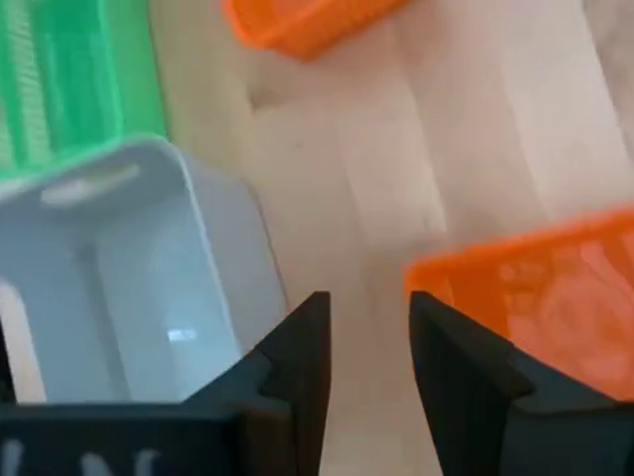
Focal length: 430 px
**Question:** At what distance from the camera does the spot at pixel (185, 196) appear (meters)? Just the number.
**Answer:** 0.275

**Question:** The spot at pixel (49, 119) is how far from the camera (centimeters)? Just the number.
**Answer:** 29.2

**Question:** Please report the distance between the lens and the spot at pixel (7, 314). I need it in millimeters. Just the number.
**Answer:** 315

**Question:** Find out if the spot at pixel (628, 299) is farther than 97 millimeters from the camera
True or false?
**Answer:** true

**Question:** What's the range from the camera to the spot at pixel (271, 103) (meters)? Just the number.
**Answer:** 0.260

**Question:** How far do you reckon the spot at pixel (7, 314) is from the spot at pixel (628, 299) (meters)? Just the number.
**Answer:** 0.396

